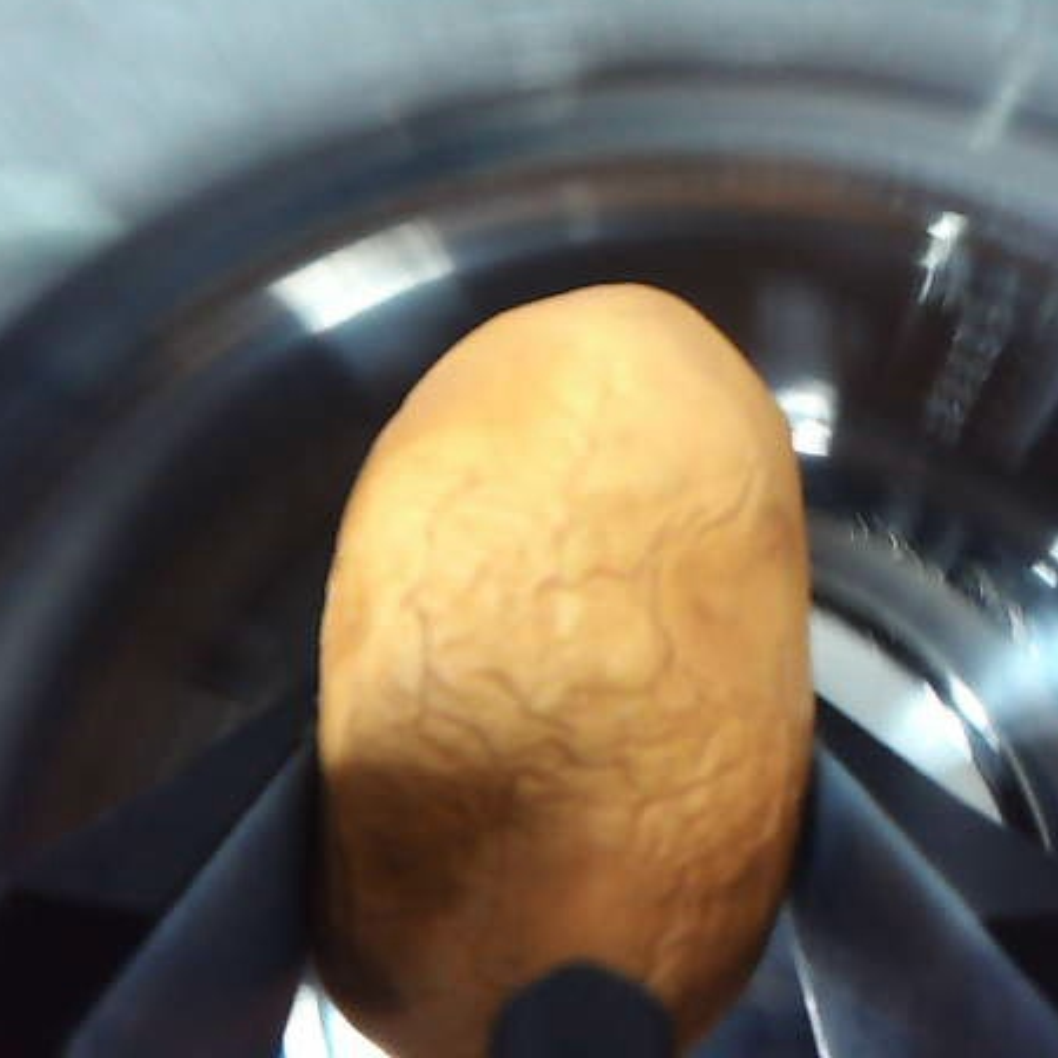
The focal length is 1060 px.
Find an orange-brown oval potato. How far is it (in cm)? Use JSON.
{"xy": [567, 680], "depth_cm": 8.7}
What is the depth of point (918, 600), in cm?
20.1
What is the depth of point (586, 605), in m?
0.088
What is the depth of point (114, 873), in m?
0.081
